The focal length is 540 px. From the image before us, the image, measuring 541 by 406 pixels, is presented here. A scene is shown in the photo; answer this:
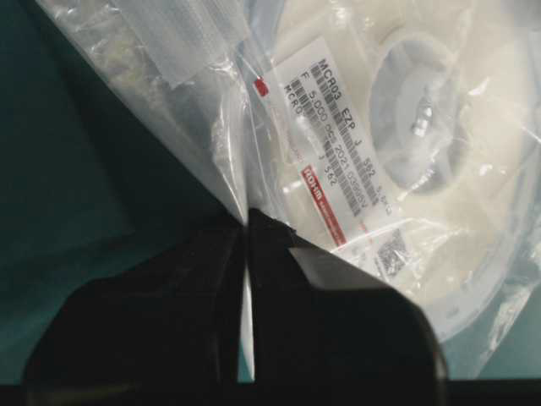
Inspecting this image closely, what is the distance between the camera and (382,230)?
197 millimetres

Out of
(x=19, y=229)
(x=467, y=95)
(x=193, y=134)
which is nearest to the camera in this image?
(x=19, y=229)

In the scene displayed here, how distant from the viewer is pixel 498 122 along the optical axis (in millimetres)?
236

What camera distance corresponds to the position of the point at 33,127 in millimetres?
131

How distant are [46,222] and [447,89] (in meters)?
0.153

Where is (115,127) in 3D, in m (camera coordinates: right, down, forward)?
(-0.039, -0.019, 0.143)

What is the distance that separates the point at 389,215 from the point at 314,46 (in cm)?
6.6

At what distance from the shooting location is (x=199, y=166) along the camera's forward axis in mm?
167

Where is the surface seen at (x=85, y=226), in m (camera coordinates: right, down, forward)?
(-0.046, 0.007, 0.140)

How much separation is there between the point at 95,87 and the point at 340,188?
0.285ft

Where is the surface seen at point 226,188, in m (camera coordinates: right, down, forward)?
(-0.011, -0.004, 0.168)

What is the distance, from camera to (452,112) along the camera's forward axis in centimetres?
21.1

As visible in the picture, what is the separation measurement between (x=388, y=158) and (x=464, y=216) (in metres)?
0.054

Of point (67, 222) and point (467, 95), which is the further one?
point (467, 95)

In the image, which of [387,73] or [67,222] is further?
[387,73]

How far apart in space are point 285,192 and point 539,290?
18.3 cm

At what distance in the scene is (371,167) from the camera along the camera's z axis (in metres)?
0.191

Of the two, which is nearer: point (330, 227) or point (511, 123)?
point (330, 227)

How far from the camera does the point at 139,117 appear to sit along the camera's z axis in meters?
0.162

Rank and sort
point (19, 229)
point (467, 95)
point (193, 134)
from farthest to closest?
point (467, 95) > point (193, 134) > point (19, 229)

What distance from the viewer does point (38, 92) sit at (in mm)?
131

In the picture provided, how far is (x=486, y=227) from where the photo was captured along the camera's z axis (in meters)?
0.236

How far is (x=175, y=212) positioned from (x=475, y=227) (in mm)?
140
